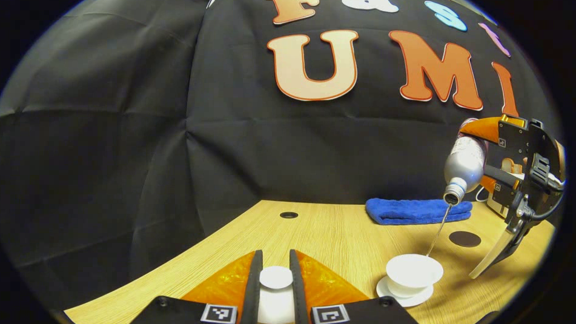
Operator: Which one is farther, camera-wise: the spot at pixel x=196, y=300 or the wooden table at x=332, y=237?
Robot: the wooden table at x=332, y=237
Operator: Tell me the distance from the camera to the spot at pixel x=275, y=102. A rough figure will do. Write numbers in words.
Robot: six hundred forty-nine millimetres
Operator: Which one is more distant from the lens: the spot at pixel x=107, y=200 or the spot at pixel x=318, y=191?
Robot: the spot at pixel x=318, y=191
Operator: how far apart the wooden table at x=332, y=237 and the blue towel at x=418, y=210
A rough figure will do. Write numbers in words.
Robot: two hundred ninety-eight millimetres
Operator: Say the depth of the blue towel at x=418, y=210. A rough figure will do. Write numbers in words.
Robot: four hundred seventy-four millimetres
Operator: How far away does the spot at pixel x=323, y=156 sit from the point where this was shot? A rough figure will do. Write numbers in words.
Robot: six hundred thirty-eight millimetres
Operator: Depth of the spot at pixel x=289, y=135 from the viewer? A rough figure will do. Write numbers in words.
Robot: six hundred fifty-three millimetres
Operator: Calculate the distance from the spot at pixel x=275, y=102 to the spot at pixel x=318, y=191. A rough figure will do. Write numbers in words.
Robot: three hundred eighty-three millimetres
